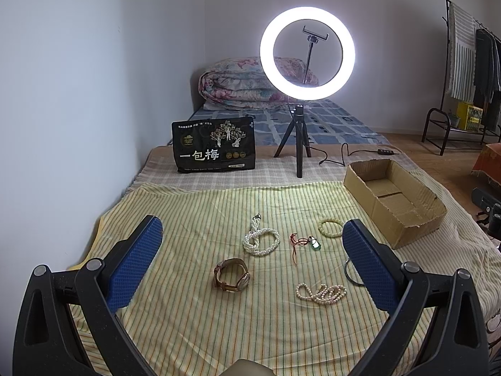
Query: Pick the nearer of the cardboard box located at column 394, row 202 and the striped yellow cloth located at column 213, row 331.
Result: The striped yellow cloth.
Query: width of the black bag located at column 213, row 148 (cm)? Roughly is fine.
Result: 15 centimetres.
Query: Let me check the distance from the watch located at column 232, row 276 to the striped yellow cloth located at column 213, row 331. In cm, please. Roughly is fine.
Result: 11 centimetres.
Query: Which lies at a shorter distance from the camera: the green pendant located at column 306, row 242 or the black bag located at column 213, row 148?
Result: The green pendant.
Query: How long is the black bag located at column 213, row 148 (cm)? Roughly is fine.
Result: 24 centimetres.
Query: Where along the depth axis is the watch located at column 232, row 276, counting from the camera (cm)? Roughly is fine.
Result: 33 centimetres.
